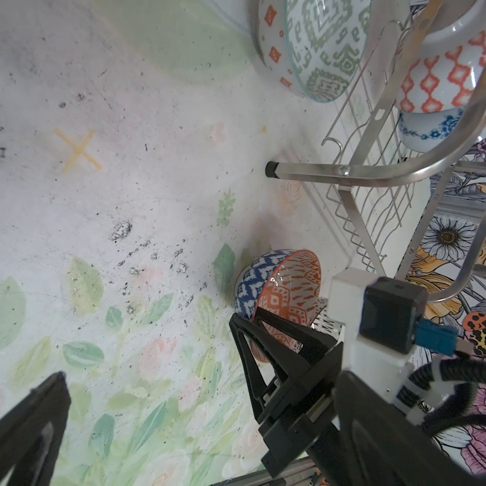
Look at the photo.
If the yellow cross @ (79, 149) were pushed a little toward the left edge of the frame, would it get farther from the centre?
yes
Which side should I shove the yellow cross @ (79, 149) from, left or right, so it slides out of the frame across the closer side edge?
right
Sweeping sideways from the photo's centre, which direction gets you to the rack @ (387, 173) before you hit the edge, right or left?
right
